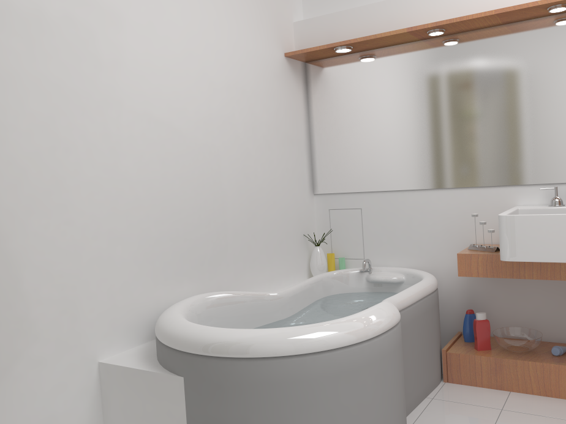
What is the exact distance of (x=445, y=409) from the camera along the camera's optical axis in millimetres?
2628

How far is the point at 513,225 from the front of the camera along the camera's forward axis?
2.51 meters

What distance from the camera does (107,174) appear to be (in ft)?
7.31

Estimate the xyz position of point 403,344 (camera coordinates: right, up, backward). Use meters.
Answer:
(0.57, -0.63, -2.56)

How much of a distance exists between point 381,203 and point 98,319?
1.91 metres

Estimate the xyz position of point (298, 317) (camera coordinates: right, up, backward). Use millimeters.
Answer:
(79, -552, -2856)

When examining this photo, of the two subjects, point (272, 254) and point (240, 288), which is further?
point (272, 254)

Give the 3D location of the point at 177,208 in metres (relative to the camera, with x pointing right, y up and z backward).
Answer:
(-0.49, 0.01, -2.57)

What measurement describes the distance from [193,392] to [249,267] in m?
1.18

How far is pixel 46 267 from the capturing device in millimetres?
1990

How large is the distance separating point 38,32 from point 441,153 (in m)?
2.21

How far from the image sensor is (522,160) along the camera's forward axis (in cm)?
296

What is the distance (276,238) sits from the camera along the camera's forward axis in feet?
10.8

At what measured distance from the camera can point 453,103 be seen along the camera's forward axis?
3130 mm

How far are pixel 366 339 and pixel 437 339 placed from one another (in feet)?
3.84

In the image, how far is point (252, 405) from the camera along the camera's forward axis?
181 centimetres

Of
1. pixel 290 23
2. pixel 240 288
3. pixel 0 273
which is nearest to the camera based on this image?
pixel 0 273

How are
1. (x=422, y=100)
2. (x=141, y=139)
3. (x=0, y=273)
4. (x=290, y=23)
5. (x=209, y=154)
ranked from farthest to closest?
1. (x=290, y=23)
2. (x=422, y=100)
3. (x=209, y=154)
4. (x=141, y=139)
5. (x=0, y=273)

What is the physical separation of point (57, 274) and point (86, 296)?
0.52 feet

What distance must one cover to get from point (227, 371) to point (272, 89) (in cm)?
194

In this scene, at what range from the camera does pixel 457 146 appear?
314 cm

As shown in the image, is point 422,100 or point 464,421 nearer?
point 464,421

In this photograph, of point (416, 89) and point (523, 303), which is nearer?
point (523, 303)
